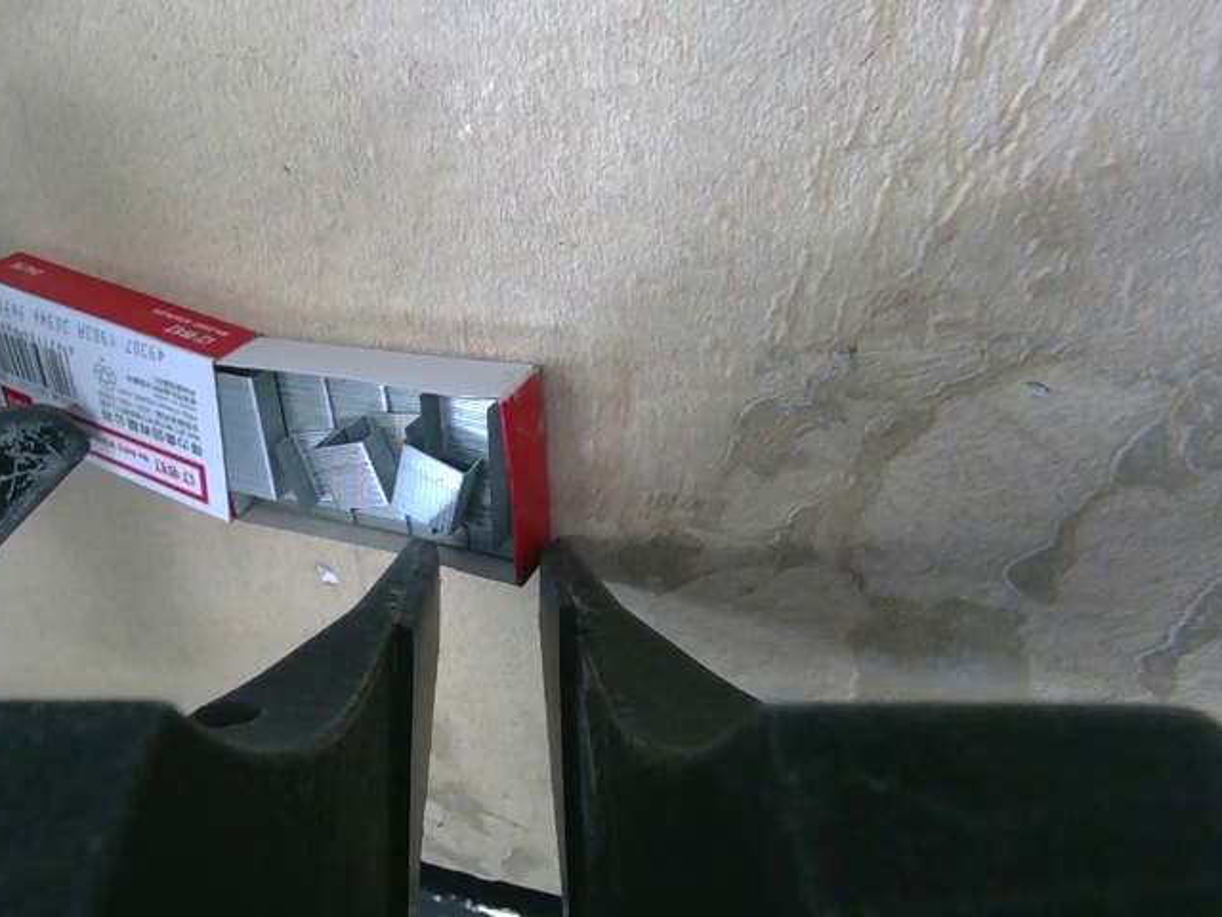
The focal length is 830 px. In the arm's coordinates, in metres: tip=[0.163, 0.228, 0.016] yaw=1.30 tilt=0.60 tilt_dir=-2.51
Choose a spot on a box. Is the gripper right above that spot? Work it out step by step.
Box: at (272, 428)
Spot straight below the gripper: (489, 556)
Offset right in the image ~ -0.042 m
Offset up in the image ~ 0.018 m
Image right, in the arm's axes = (cos(yaw), sin(yaw)) = (cos(1.30), sin(1.30)) = (0.267, 0.964)
Image up, in the arm's axes = (-sin(yaw), cos(yaw)) = (-0.964, 0.267)
Move = offset right * image right + offset up * image up = -0.042 * (0.267, 0.964) + 0.018 * (-0.964, 0.267) = (-0.029, -0.036) m
New position = tip + move = (0.163, 0.228) + (-0.029, -0.036) = (0.134, 0.192) m
Distance to move = sqrt((-0.029)**2 + (-0.036)**2) = 0.046 m
Lined up (within 0.02 m)? 0.046 >= 0.02, so no
